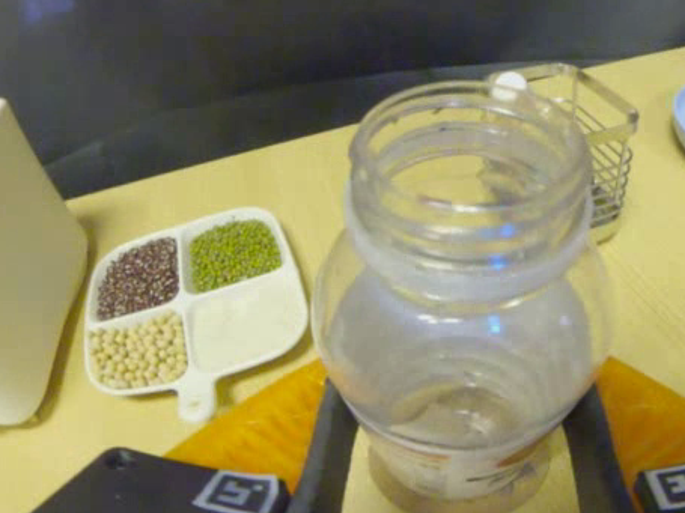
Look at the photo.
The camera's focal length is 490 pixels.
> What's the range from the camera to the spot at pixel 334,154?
about 15.5 inches
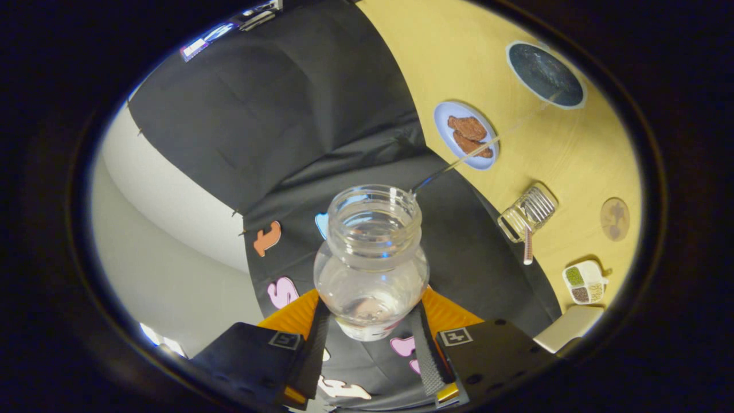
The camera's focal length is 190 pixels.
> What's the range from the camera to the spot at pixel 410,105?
about 35.1 inches
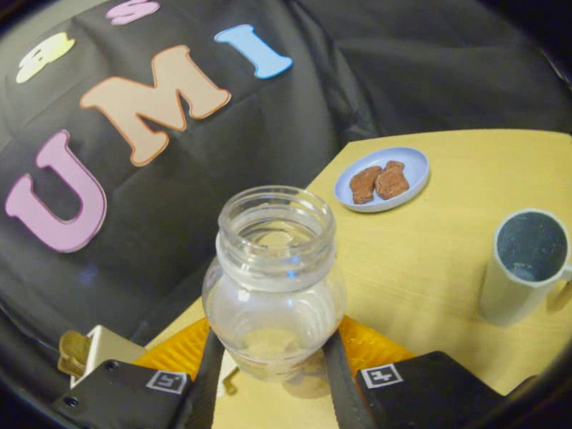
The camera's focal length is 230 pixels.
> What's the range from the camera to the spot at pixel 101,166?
about 16.9 inches
